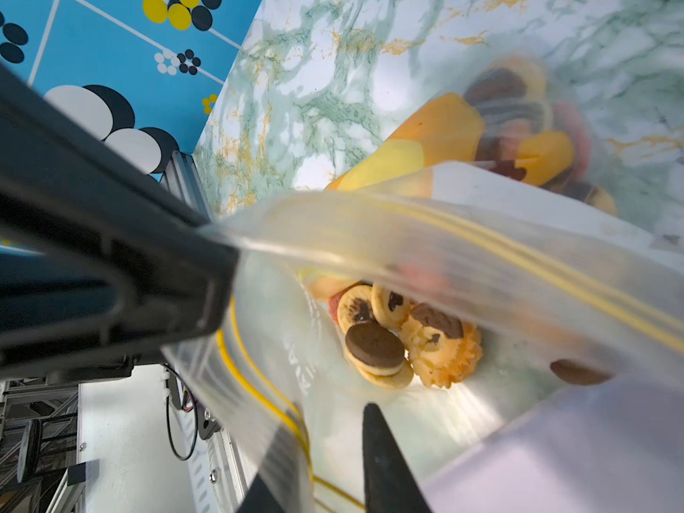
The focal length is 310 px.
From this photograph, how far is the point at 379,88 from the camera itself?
228 mm

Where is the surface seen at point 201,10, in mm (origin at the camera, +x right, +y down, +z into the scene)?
(-192, -313, 401)

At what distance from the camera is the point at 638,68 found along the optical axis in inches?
5.44

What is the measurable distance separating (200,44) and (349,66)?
1.005 feet

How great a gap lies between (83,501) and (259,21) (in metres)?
0.770

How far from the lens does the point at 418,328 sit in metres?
0.141

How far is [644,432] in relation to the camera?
0.122 metres

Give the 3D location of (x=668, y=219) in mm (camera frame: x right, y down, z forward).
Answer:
(124, -14, 126)

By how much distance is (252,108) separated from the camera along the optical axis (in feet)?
1.155

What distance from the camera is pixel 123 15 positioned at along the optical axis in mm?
365

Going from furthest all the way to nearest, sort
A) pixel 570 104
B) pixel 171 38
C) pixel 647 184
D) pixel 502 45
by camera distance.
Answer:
pixel 171 38
pixel 502 45
pixel 570 104
pixel 647 184

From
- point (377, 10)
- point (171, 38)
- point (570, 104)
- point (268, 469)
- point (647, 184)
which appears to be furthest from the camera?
point (171, 38)

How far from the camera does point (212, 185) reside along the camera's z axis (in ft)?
1.278

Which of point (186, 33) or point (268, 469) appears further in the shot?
point (186, 33)

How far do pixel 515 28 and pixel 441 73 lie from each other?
42 mm

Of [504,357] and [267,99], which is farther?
[267,99]

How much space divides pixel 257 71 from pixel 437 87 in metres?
0.249

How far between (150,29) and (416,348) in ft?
1.624

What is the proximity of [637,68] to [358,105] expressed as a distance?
0.155 m

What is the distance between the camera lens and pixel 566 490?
0.435 feet

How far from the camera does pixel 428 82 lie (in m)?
0.202

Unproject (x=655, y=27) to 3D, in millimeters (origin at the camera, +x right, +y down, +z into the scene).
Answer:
(133, -91, 136)

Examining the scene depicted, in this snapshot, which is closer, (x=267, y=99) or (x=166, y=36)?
(x=267, y=99)
